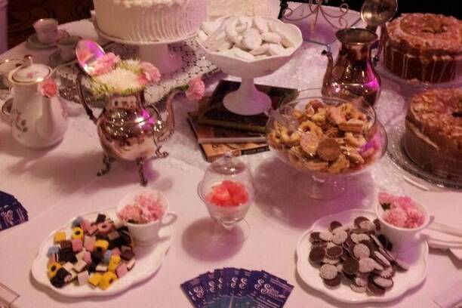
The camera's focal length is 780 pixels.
the glass bowl of snack mix @ [325, 140], width
(in meters)
0.22 metres
Compare the depth of the silver teapot @ [127, 123] and the white pedestal cake stand @ [152, 51]; which is closer to the camera?
the silver teapot
what is distance of the glass bowl of snack mix @ [325, 140] to the camera
(in meters)
1.40 metres
What's the as-the-crow-flies distance from the glass bowl of snack mix @ [325, 140] to the white pedestal cake stand @ [152, 51] in meters?
0.56 metres
Before I go further, how long is the silver teapot @ [127, 123] in meters?
0.29 metres
